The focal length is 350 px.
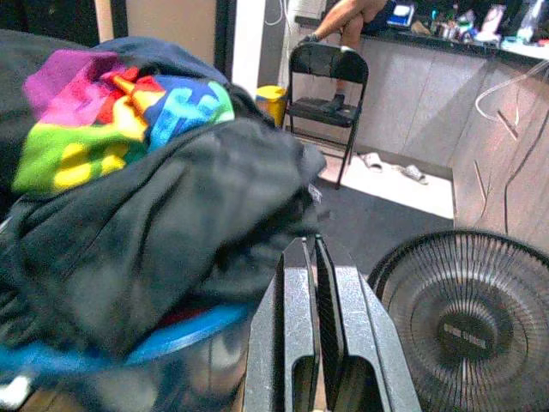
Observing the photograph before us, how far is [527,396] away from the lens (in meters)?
0.472

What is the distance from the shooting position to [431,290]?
1.754ft

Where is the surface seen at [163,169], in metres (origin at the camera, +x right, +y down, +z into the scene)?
(-0.070, -0.021, 0.217)

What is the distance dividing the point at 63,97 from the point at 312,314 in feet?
0.761

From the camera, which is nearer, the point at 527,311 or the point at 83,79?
the point at 83,79

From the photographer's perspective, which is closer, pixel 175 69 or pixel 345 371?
pixel 345 371

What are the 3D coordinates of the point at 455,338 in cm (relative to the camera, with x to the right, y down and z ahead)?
(27.0, 20.4, 51.9)

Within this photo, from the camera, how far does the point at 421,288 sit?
21.29 inches

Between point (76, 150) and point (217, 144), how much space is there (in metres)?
0.086

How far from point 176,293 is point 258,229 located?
0.229 feet

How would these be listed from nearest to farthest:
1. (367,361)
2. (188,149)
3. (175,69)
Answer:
(367,361)
(188,149)
(175,69)

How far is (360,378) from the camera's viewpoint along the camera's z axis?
7.0 centimetres

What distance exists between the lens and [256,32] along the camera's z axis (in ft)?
3.919

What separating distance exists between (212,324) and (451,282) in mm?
440

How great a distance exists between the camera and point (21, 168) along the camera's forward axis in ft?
0.670

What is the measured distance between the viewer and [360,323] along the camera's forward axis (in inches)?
2.92

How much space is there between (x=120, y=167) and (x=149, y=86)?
0.068 metres

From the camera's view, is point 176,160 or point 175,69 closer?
point 176,160

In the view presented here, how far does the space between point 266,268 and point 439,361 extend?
441mm

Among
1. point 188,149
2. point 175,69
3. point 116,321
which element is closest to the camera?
point 116,321

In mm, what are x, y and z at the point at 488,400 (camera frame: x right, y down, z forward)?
(304, 282, 496)

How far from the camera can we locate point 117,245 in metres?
0.194

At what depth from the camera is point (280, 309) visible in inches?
2.98
